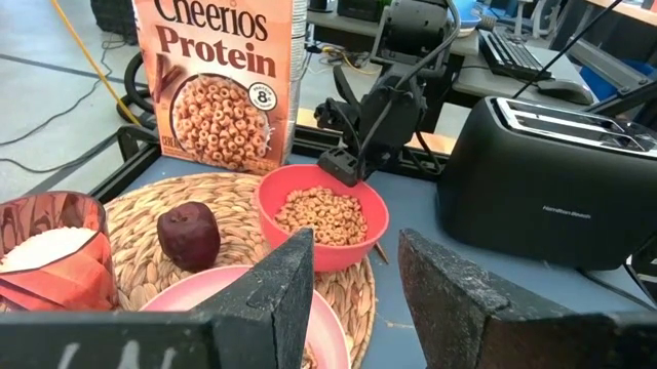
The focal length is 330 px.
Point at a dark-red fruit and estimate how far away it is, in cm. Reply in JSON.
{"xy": [188, 230], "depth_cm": 32.4}
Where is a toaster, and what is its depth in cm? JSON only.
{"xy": [548, 180], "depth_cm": 37.3}
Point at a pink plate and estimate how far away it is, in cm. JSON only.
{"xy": [197, 287], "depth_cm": 32.6}
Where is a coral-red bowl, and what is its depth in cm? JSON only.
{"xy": [293, 177], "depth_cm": 42.1}
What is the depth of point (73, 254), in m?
0.24
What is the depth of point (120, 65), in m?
2.82
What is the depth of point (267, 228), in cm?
35.0
